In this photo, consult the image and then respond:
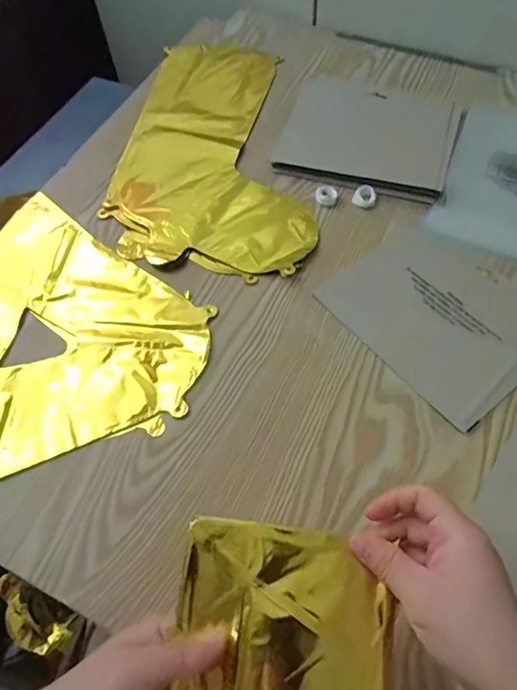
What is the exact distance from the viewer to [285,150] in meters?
0.604

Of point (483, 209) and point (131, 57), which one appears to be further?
point (131, 57)

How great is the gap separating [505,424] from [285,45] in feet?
2.068

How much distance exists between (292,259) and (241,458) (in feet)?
0.709

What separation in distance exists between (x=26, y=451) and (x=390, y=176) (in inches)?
18.94

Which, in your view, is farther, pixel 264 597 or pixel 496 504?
pixel 496 504

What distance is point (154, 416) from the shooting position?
426 mm

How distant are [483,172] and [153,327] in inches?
16.36

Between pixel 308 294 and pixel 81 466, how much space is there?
26.3 centimetres

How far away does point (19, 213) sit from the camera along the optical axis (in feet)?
1.862

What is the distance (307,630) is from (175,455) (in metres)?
0.179

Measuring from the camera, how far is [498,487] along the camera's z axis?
384mm

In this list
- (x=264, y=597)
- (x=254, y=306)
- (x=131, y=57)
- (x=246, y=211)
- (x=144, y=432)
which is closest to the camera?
(x=264, y=597)

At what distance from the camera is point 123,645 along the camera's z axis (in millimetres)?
276

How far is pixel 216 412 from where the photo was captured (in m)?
0.429

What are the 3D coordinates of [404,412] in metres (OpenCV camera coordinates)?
(0.127, 0.058, 0.422)

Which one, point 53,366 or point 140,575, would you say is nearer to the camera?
point 140,575

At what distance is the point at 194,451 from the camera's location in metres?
0.411

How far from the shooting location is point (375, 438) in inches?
16.13

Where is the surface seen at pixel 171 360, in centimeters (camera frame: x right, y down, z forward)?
(-8.1, 1.4, 45.3)

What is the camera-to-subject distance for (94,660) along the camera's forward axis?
275 mm

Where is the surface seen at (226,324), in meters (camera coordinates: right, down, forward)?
(-0.032, -0.020, 0.476)

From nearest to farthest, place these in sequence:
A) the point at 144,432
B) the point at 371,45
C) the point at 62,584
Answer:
1. the point at 62,584
2. the point at 144,432
3. the point at 371,45
